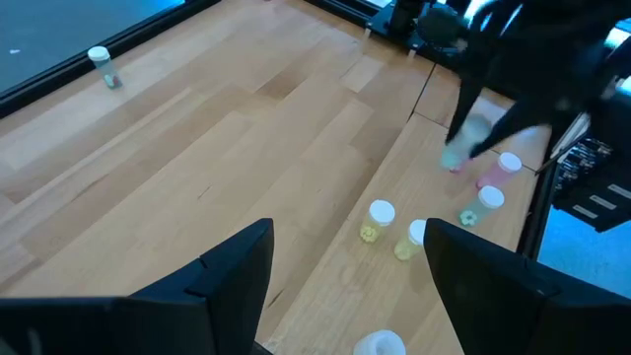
<question>If the white cap at (382, 208) were reflected across the gripper in the camera view, which side of the gripper would it end up on, right or left?</question>
<answer>left</answer>
<question>If I widen the canvas only on the side where the white cap at (382, 208) lies relative to the gripper, do I extend the left or right edge?</question>
<answer>right</answer>
